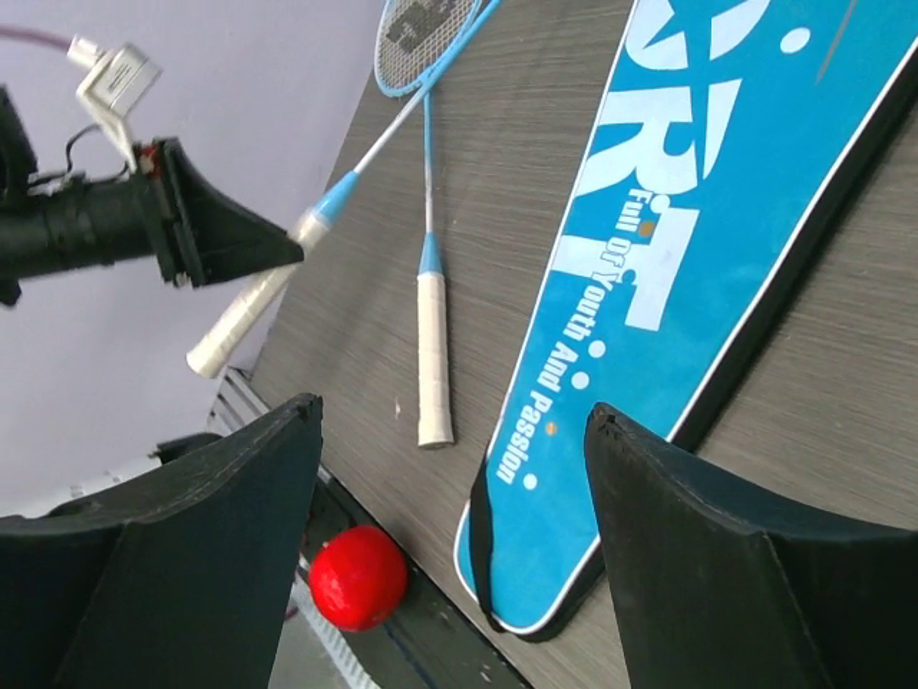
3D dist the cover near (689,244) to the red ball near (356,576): 33.6 cm
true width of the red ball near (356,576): 7.8 cm
